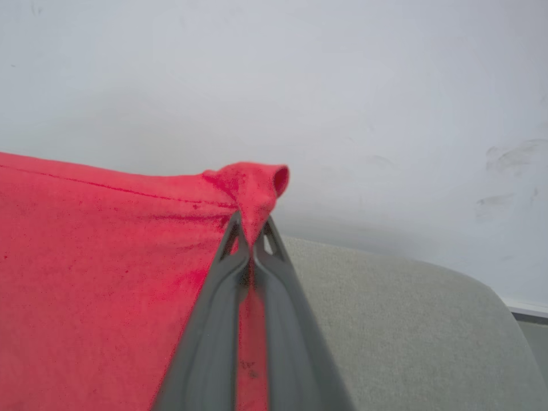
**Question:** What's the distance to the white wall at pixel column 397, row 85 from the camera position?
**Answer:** The camera sees the white wall at pixel column 397, row 85 at a depth of 40.0 centimeters.

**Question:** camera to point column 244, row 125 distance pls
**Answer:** Point column 244, row 125 lies at roughly 46.1 centimeters from the camera.

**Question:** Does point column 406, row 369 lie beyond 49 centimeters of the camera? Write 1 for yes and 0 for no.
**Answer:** 0

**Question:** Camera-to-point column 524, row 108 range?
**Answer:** The z-distance from the camera to point column 524, row 108 is 40.3 centimeters.

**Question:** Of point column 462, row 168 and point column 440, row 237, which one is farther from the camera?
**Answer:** Comparing point column 462, row 168 and point column 440, row 237, the more distant object is point column 440, row 237.

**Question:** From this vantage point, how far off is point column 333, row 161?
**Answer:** From where the picture was taken, point column 333, row 161 is about 49.2 centimeters away.

